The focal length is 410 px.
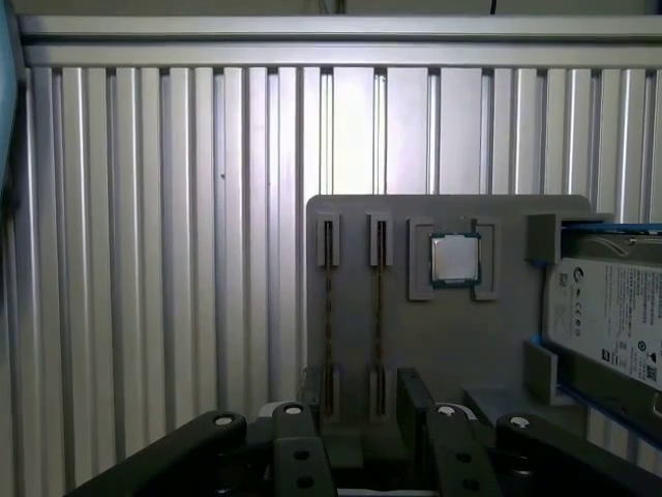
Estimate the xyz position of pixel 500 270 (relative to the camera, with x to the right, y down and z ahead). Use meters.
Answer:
(0.122, 0.013, 0.295)

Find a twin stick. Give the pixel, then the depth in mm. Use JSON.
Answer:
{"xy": [330, 310], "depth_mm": 296}

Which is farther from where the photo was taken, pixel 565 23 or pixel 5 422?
pixel 5 422

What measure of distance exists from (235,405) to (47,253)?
0.183m

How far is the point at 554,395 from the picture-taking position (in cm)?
26.4

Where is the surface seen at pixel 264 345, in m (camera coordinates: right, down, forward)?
(-0.051, 0.069, 0.308)

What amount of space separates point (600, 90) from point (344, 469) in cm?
32.5

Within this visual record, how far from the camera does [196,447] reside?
0.303 feet

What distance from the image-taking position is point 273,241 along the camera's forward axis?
0.305 m

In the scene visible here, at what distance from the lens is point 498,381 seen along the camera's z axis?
301 millimetres

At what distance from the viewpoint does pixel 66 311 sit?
310mm

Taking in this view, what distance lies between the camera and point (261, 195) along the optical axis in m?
0.303

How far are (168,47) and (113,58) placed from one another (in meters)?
0.041

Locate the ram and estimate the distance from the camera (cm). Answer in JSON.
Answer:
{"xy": [379, 310], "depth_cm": 29.5}

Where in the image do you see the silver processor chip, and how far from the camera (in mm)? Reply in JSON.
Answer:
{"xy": [455, 259], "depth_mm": 285}

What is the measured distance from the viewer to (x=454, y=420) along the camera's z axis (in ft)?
0.343

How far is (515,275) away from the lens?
0.295 metres

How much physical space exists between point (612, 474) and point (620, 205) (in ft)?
0.918

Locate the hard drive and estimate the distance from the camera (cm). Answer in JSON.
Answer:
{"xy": [611, 310], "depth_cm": 22.3}

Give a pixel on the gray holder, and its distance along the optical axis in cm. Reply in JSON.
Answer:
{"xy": [446, 351], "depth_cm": 29.9}
